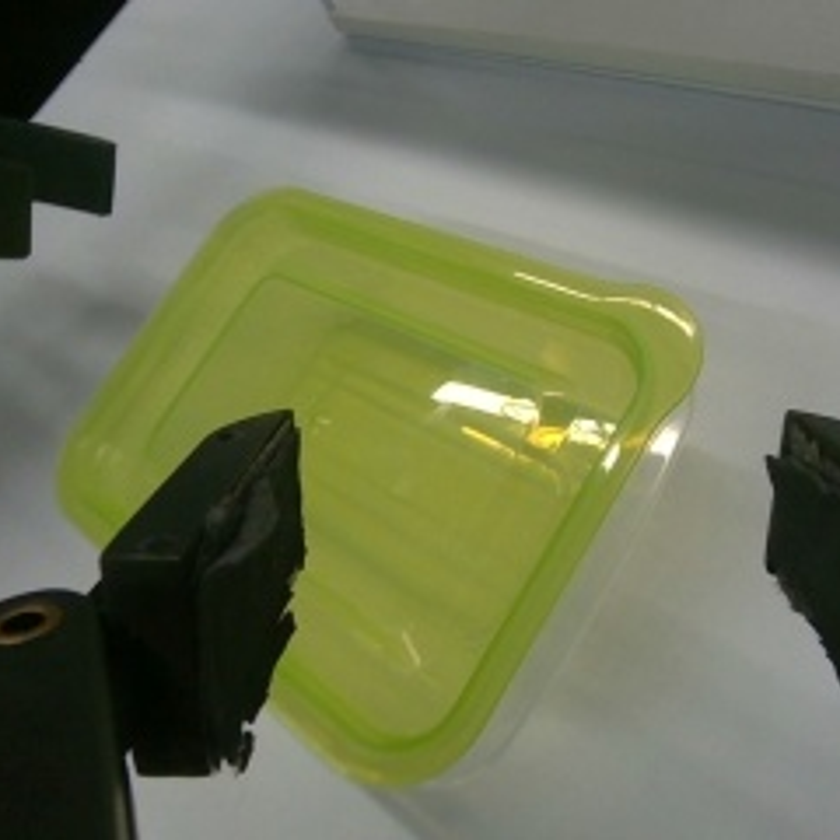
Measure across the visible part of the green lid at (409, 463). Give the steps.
Real span ~ 15.0 cm
Edges: (168, 291), (593, 595)
Span in pixels = sqrt((593 - 168)**2 + (595 - 291)**2) = 523 px
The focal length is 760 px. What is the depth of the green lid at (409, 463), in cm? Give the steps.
Distance from the camera = focal length * real span / span in pixels = 760 * 15.0 / 523 = 21.8 cm
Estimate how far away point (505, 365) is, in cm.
22.3
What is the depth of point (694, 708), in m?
0.17
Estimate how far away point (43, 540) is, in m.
0.27
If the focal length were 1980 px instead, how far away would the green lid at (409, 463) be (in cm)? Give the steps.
Distance from the camera = focal length * real span / span in pixels = 1980 * 15.0 / 523 = 56.8 cm
